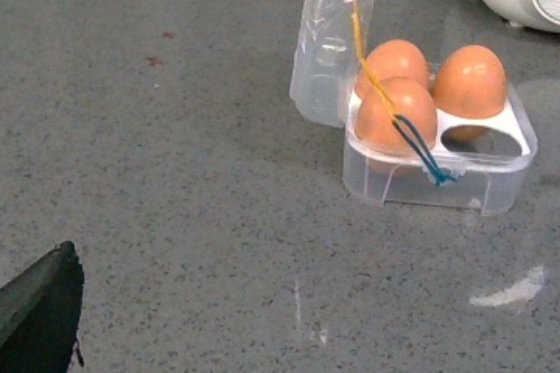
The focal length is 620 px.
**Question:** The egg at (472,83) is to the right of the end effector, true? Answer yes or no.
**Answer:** yes

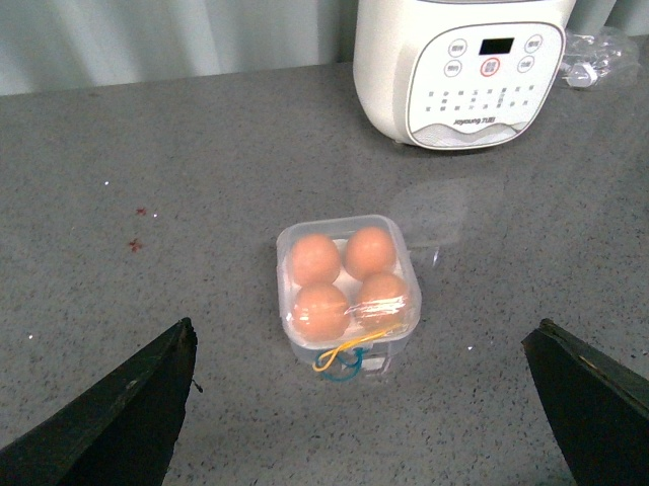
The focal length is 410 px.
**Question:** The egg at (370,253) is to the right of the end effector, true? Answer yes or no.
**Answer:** yes

